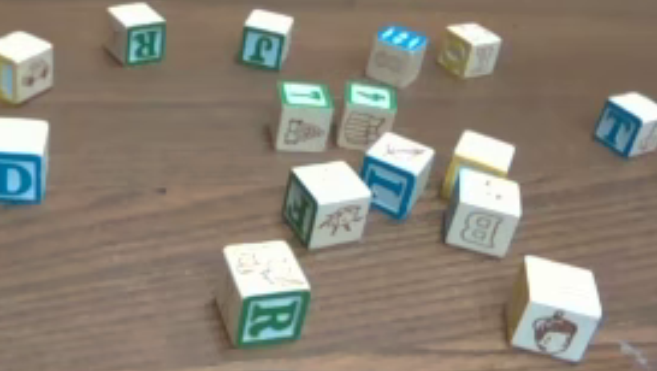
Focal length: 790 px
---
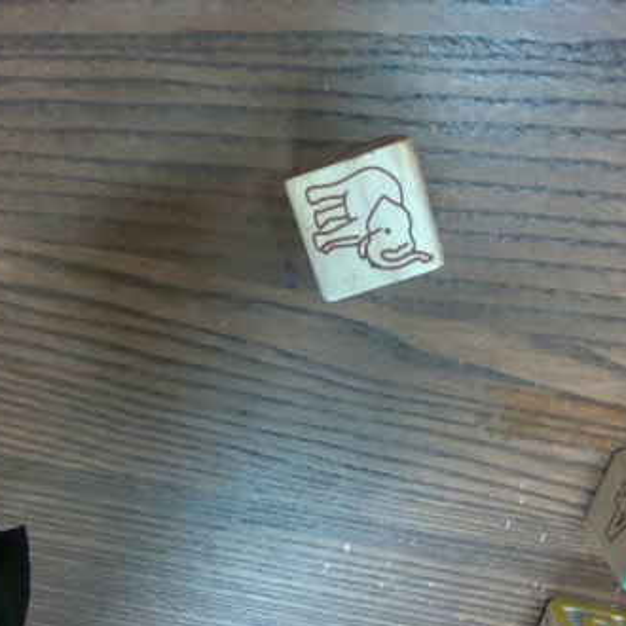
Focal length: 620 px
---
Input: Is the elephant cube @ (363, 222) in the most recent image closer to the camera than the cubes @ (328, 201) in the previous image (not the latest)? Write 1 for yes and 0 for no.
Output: 1
